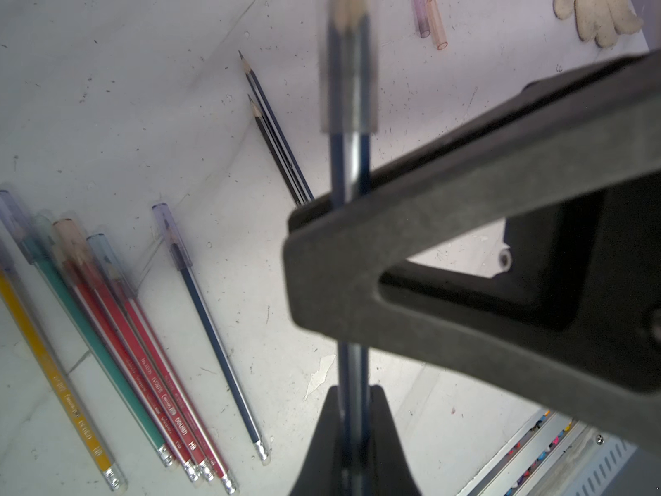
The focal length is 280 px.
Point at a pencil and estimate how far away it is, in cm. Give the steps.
Location: (165, 221)
Edge pixels: (158, 204), (267, 464)
Apparent size = √((267 − 158)² + (464 − 204)²) = 282 px
Physical size ≈ 20.1 cm
Distance = focal length × physical size ÷ apparent size = 280 × 20.1 ÷ 282 = 20.0 cm
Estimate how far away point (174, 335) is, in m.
0.204
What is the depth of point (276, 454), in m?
0.219
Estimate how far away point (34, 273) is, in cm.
18.0
